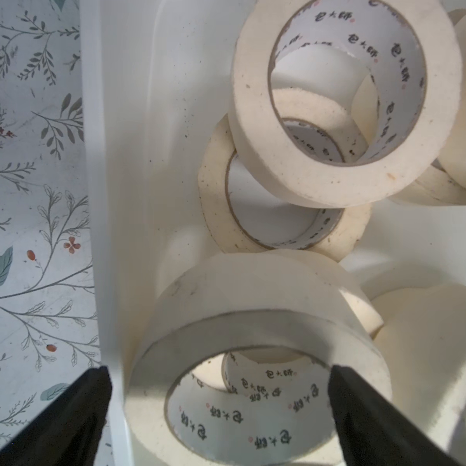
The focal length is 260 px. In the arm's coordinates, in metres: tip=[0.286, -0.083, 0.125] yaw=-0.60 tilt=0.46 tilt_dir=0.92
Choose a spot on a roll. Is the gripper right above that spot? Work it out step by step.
Roll: pixel (246, 299)
Where the gripper would land: (212, 299)
Offset right in the picture ~ 0.012 m
Offset up in the picture ~ 0.027 m
Picture right, in the arm's axes = (cos(yaw), sin(yaw)) = (cos(-0.60), sin(-0.60)) = (0.825, -0.565)
Picture up, in the arm's axes = (-sin(yaw), cos(yaw)) = (0.565, 0.825)
Move = offset right * picture right + offset up * picture up = 0.012 * (0.825, -0.565) + 0.027 * (0.565, 0.825) = (0.025, 0.015) m
Target = tip + move = (0.286, -0.083) + (0.025, 0.015) = (0.311, -0.068) m
Distance to move = sqrt(0.025**2 + 0.015**2) = 0.029 m
Lined up (within 0.02 m)? 0.029 >= 0.02, so no
